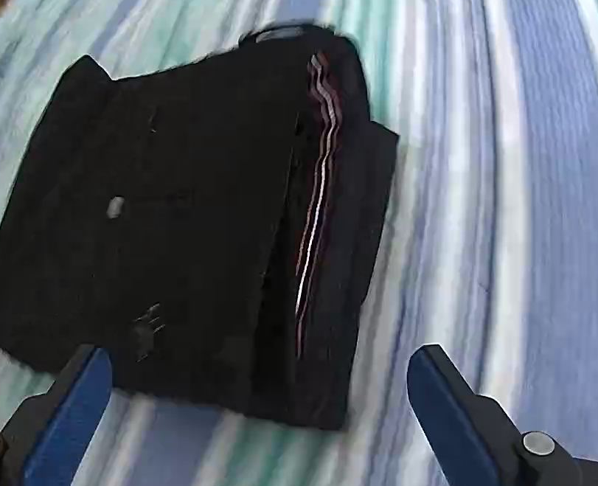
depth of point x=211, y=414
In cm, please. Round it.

Depth: 23cm.

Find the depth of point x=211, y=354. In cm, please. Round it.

Around 19cm.

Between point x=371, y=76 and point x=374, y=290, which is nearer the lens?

Pretty sure it's point x=374, y=290.

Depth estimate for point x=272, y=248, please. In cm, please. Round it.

It's 19cm away.

